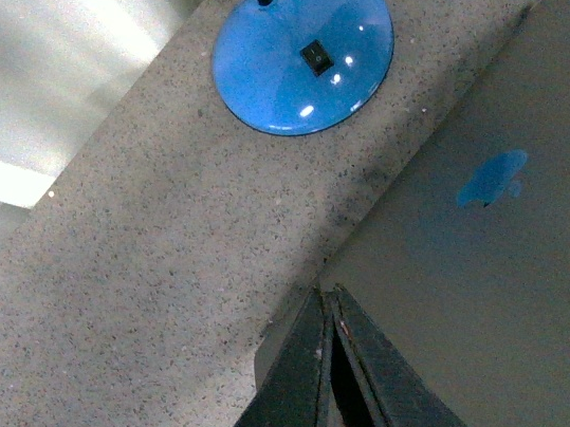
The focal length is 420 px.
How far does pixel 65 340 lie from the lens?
327 millimetres

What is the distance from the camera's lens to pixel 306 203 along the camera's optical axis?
0.296 metres

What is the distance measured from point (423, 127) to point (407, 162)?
0.090 ft

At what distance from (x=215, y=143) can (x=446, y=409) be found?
0.290 m

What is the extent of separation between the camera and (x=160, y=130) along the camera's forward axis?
0.349 m

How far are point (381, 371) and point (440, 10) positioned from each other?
0.306m

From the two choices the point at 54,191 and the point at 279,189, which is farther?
the point at 54,191

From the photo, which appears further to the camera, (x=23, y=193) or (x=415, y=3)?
(x=23, y=193)

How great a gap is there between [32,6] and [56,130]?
9.8cm

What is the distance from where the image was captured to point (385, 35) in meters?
0.301

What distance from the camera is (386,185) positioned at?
0.933 feet

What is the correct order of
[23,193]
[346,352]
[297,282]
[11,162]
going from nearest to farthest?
1. [346,352]
2. [297,282]
3. [11,162]
4. [23,193]

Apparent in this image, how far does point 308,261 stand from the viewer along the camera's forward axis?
0.286 metres

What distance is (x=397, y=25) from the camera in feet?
1.019

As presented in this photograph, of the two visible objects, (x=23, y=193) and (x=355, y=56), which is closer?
(x=355, y=56)

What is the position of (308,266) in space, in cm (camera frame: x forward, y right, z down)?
(28.4, 1.6, 3.6)

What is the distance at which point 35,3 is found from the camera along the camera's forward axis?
291 mm

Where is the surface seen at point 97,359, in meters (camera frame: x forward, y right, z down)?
(0.314, -0.140, 0.110)

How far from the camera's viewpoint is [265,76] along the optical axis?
30.9 cm

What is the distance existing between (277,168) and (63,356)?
0.220 metres

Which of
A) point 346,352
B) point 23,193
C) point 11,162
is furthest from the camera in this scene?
point 23,193

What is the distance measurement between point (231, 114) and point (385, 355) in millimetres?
284

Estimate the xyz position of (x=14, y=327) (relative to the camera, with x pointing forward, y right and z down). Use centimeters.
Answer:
(34.5, -22.3, 9.4)
